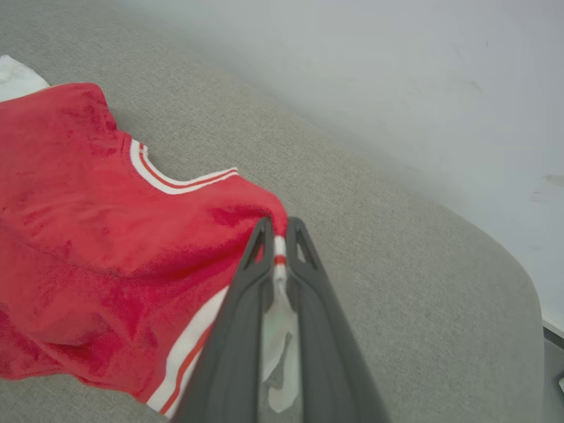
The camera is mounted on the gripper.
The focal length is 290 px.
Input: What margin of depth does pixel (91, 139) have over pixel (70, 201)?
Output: 2.0 inches
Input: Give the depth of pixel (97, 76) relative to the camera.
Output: 12.0 inches
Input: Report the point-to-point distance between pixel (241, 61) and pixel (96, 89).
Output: 14.0 inches
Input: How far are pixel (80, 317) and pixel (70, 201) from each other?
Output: 2.9 inches
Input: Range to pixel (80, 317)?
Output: 6.2 inches
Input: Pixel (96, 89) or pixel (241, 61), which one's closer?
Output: Pixel (96, 89)
